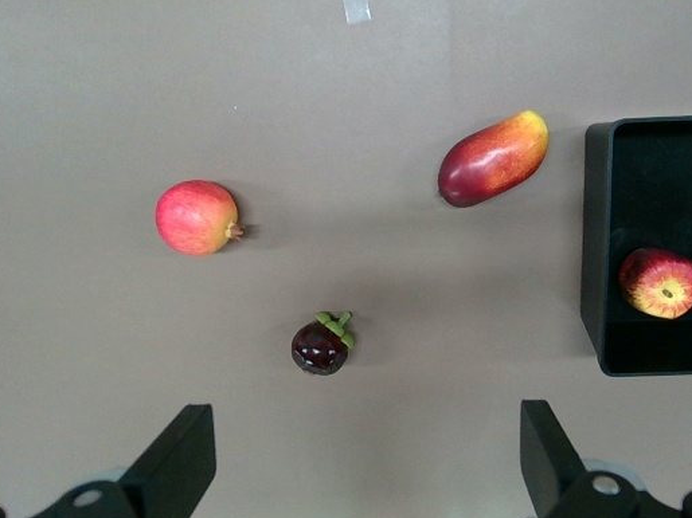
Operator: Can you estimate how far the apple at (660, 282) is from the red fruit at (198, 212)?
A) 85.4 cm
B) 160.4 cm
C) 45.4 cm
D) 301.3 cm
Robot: C)
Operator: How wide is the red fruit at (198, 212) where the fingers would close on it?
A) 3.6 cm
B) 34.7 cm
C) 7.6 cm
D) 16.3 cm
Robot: C)
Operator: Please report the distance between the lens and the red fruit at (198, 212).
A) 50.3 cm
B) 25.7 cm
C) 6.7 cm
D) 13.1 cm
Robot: A)
